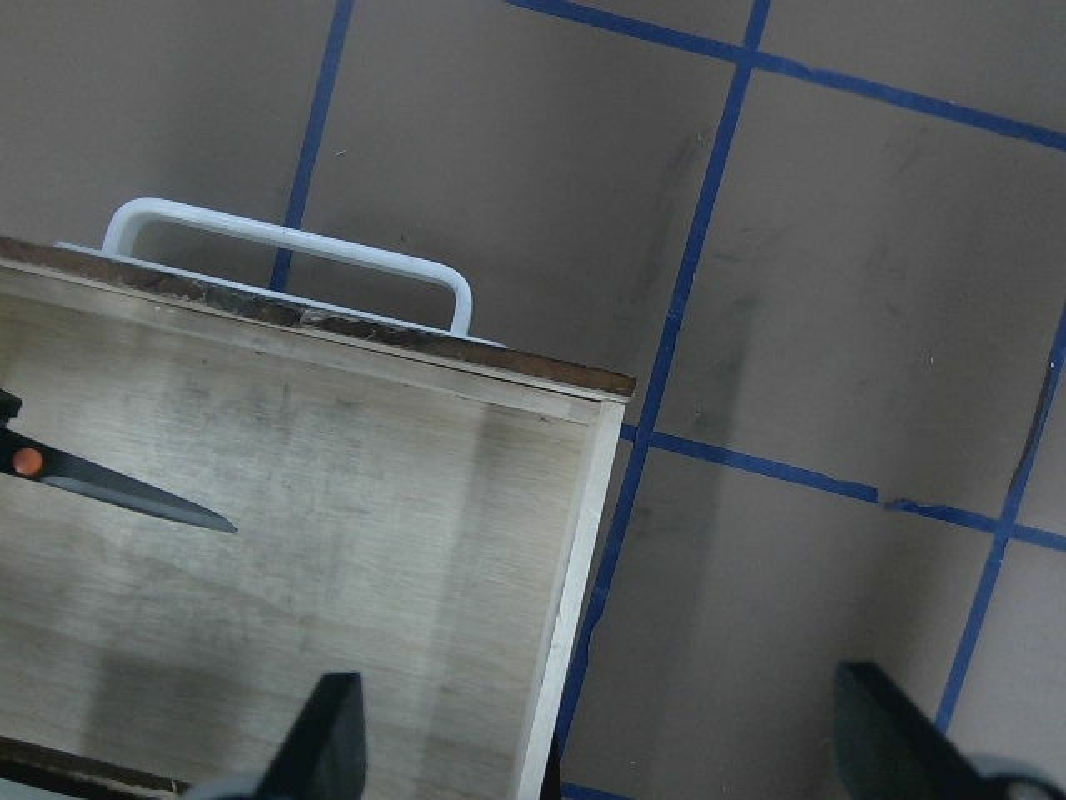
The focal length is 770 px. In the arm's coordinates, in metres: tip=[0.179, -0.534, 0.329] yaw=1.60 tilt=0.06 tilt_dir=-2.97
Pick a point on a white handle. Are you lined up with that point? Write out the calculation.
White handle: at (139, 212)
Going straight down, the gripper lands at: (568, 511)
Gap right in the image ≈ -0.195 m
Gap up in the image ≈ 0.144 m
Image right, in the arm's axes = (cos(yaw), sin(yaw)) = (cos(1.60), sin(1.60)) = (-0.029, 1.000)
Image up, in the arm's axes = (-sin(yaw), cos(yaw)) = (-1.000, -0.029)
Move = gap right * image right + gap up * image up = -0.195 * (-0.029, 1.000) + 0.144 * (-1.000, -0.029) = (-0.138, -0.199) m
New position = tip + move = (0.179, -0.534) + (-0.138, -0.199) = (0.041, -0.733) m
Length of the move = sqrt((-0.138)^2 + (-0.199)^2) = 0.242 m
Lined up (within 0.02 m)? 0.242 >= 0.02, so no
